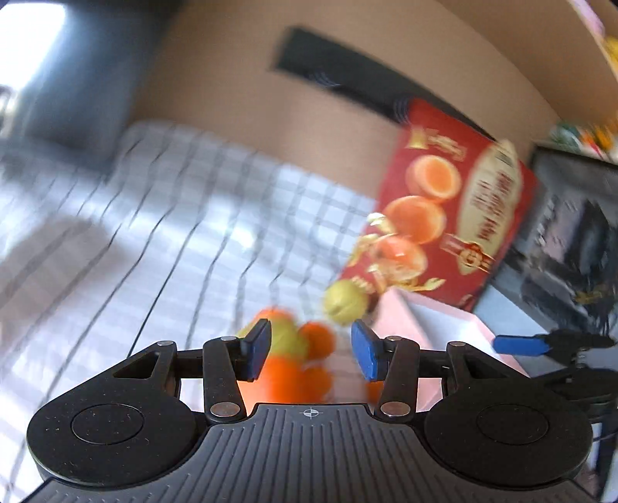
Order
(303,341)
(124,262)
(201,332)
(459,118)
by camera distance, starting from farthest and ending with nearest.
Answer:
1. (459,118)
2. (124,262)
3. (201,332)
4. (303,341)

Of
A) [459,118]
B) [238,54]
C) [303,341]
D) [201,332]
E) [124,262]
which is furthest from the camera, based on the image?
[459,118]

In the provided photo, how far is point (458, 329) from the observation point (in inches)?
17.85

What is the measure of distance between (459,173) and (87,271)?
0.53 metres

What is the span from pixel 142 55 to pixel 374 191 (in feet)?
1.38

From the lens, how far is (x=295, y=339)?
235mm

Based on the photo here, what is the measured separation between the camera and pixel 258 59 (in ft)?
1.24

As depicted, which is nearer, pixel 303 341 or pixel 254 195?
pixel 303 341

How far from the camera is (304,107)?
1.384ft

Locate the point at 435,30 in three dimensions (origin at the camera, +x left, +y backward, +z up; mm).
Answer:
(-234, -380, 420)

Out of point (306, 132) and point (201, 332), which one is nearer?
point (201, 332)

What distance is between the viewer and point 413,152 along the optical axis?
40.2 centimetres

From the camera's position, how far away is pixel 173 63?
35.6 cm

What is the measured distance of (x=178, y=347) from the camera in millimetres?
236

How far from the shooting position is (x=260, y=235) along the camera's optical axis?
0.41 m

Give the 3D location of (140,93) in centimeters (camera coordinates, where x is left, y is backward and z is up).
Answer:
(28.1, -36.4, 26.9)

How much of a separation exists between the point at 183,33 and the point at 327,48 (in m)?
0.24

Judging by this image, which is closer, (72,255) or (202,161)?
(72,255)

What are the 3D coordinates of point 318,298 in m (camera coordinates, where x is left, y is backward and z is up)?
(-0.014, -0.445, -0.066)

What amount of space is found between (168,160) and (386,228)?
0.36 metres

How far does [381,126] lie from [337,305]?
30.7cm

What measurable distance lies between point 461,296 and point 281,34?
1.740 feet

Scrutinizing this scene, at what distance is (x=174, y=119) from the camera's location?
1.296 feet
